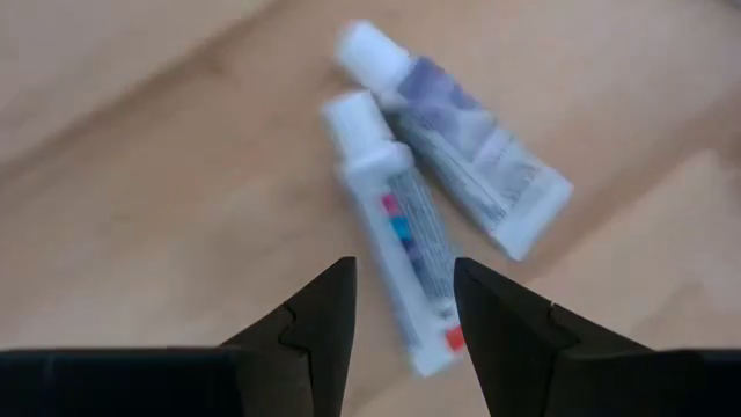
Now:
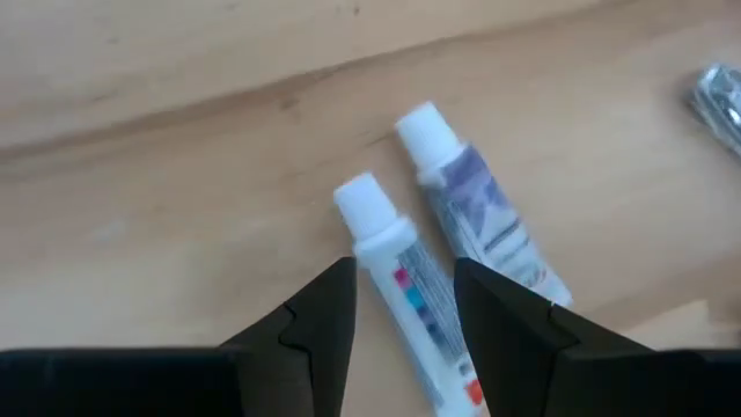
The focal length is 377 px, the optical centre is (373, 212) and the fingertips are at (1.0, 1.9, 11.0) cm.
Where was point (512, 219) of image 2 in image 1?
[489, 121]
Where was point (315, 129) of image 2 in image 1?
[256, 86]
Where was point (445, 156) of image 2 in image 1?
[399, 73]
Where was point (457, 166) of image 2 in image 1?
[415, 79]
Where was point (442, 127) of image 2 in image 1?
[386, 44]
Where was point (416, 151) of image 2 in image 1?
[368, 76]
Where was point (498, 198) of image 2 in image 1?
[467, 103]
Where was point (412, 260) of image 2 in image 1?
[404, 187]
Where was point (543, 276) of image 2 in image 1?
[537, 173]
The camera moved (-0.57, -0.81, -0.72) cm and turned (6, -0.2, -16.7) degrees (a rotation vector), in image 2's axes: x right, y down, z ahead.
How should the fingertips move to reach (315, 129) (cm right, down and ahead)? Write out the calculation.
Match in image 1: (256, 86)
Lens distortion: small
Without the rotation = (256, 86) rotated by (-6, 0.2, 16.7) degrees = (295, 101)
Disparity in y = 101 − 129 = -28 px
Pixels from centre = 101 − 212 = -111 px
Depth = (focal length × move down − pixels from centre × move ahead) / disparity = (377 × (-0.81) − (-111) × (-0.72)) / (-28) = (-305.37 − 79.92) / (-28) = -385.29 / (-28) = 13.8 cm
Right of the camera = (x − centre x) × depth / focal length = (315 − 373) × 13.8 / 377 = -2.1 cm
Down from the camera = (y − centre y) × depth / focal length = (129 − 212) × 13.8 / 377 = -3.0 cm
Offset = (right, down, depth) − fingertips = (-2.1, -3.0, 13.8) − (1.0, 1.9, 11.0) = (-3.1, -4.9, 2.8) cm
Between the fingers? no
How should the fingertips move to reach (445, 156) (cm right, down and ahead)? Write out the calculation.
Match in image 1: (399, 73)
Lens distortion: small
Without the rotation = (399, 73) rotated by (-6, 0.2, 16.7) degrees = (432, 129)
Disparity in y = 129 − 156 = -27 px
Pixels from centre = 129 − 212 = -83 px
Depth = (focal length × move down − pixels from centre × move ahead) / disparity = (377 × (-0.81) − (-83) × (-0.72)) / (-27) = (-305.37 − 59.76) / (-27) = -365.13 / (-27) = 13.5 cm
Right of the camera = (x − centre x) × depth / focal length = (445 − 373) × 13.5 / 377 = 2.6 cm
Down from the camera = (y − centre y) × depth / focal length = (156 − 212) × 13.5 / 377 = -2.0 cm
Offset = (right, down, depth) − fingertips = (2.6, -2.0, 13.5) − (1.0, 1.9, 11.0) = (1.6, -3.9, 2.5) cm
Between the fingers? no
